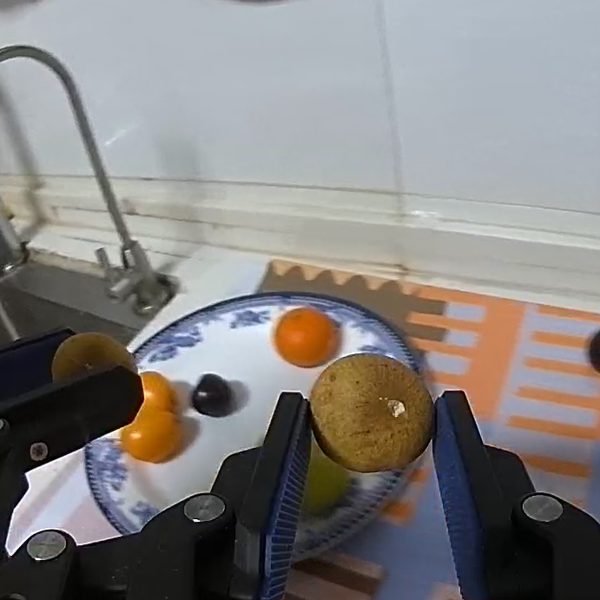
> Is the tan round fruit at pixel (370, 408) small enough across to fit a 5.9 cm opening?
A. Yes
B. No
A. Yes
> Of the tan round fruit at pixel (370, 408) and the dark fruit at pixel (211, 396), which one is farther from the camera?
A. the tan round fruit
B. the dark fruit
B. the dark fruit
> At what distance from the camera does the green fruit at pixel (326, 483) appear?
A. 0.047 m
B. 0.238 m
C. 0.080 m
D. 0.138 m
B. 0.238 m
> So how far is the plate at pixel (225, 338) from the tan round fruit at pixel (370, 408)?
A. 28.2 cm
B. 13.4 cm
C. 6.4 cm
A. 28.2 cm
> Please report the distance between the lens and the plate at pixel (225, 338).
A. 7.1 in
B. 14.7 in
B. 14.7 in
